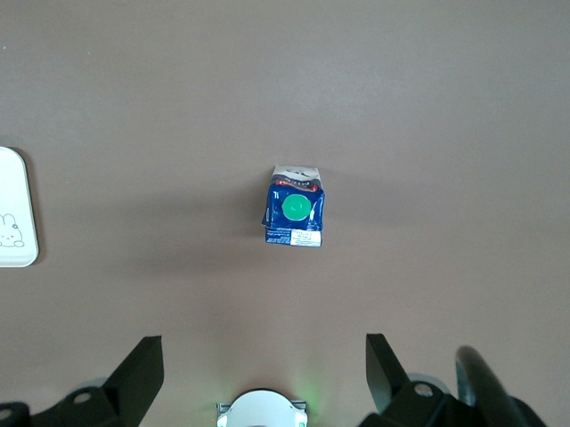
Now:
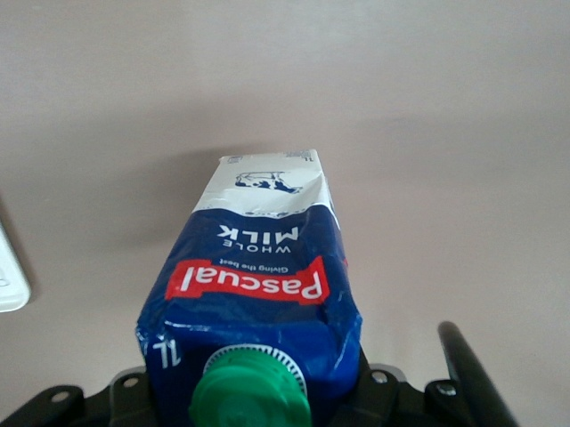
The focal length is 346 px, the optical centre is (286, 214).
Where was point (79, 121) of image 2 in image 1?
[101, 127]
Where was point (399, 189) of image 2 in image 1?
[332, 202]
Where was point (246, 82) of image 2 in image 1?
[219, 111]
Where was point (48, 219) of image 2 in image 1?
[64, 196]
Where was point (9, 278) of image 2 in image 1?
[25, 242]
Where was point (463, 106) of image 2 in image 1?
[380, 142]
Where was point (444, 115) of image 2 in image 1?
[365, 147]
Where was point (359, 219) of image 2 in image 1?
hidden
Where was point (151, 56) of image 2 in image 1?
[157, 88]
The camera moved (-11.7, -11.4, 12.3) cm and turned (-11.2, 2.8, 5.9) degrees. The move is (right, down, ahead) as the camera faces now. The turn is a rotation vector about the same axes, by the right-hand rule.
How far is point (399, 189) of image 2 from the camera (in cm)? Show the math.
Same point in image 1: (332, 202)
Lens distortion: small
Without the rotation = (332, 202) rotated by (11.2, -2.8, -5.9) degrees = (311, 129)
Parallax in x = 311 - 399 = -88 px
Pixels from centre = 311 - 286 = 25 px
Depth = (focal length * move right - pixels from centre * move ahead) / parallax = (346 * (-11.7) - 25 * 12.3) / (-88) = (-4048.2 - 307.5) / (-88) = -4355.7 / (-88) = 49.5 cm
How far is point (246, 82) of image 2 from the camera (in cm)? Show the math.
Same point in image 1: (219, 111)
Lens distortion: small
Without the rotation = (219, 111) rotated by (11.2, -2.8, -5.9) degrees = (180, 39)
Parallax in x = 180 - 246 = -66 px
Pixels from centre = 180 - 286 = -106 px
Depth = (focal length * move right - pixels from centre * move ahead) / parallax = (346 * (-11.7) - (-106) * 12.3) / (-66) = (-4048.2 - (-1303.8)) / (-66) = -2744.4 / (-66) = 41.6 cm
